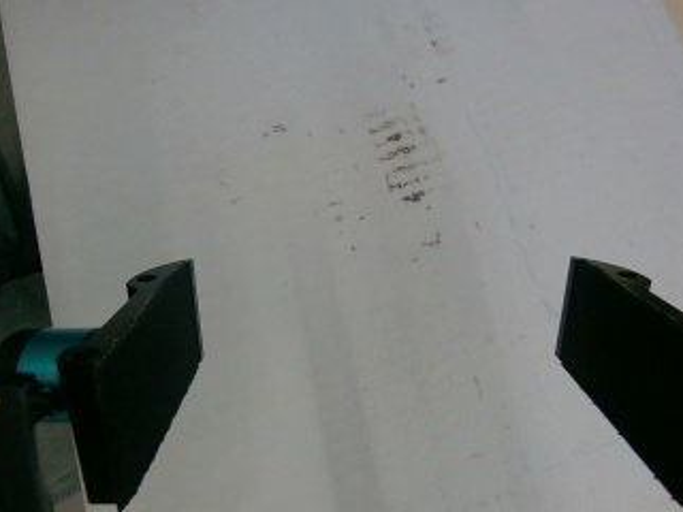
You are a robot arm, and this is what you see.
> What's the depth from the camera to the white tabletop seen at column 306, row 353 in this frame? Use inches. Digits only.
11.3
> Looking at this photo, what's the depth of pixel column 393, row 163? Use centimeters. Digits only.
32.4
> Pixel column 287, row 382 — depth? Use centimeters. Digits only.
28.3
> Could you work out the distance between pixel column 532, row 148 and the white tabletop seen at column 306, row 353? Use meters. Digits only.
0.220
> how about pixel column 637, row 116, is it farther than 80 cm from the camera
nope
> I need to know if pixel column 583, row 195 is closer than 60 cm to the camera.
yep
